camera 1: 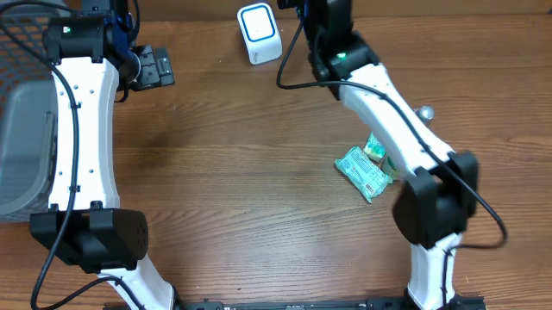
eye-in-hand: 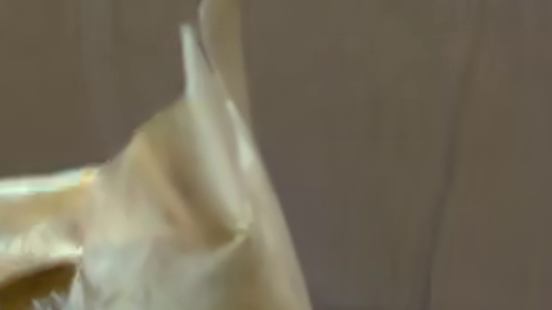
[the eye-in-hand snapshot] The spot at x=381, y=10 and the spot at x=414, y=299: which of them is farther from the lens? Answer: Of the spot at x=381, y=10 and the spot at x=414, y=299, the one sitting further away is the spot at x=414, y=299.
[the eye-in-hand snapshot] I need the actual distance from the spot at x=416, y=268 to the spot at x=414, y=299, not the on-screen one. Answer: From the spot at x=416, y=268 to the spot at x=414, y=299 it is 0.6in.
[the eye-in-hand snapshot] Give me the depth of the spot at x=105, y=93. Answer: The depth at the spot at x=105, y=93 is 9.9in.
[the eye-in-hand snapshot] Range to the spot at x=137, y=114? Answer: The z-distance from the camera to the spot at x=137, y=114 is 9.9in.
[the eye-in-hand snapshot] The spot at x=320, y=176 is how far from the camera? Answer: By my estimate, the spot at x=320, y=176 is 10.1in from the camera.
